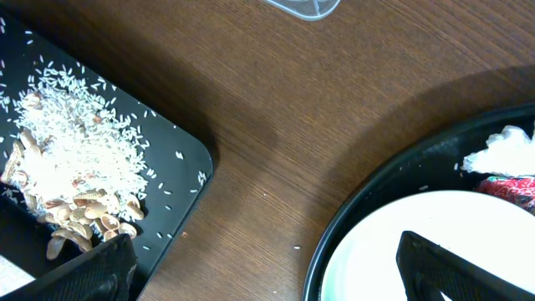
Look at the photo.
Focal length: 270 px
Operator: What is the remaining forward travel for the fingers to reach the plate at (472, 222)?
[1] 0.149 m
[2] 0.098 m
[3] 0.042 m
[4] 0.064 m
Robot: [2] 0.098 m
Operator: Do we move right or left to line up with the tray at (25, 237)?
[1] right
[2] left
Robot: [2] left
Operator: Forward distance along the gripper's axis, fingertips to the tray at (25, 237)?
[1] 0.120 m
[2] 0.076 m
Robot: [1] 0.120 m
Operator: Camera view: the plate at (472, 222) left or right of the gripper?
[1] right
[2] left
Robot: [1] right
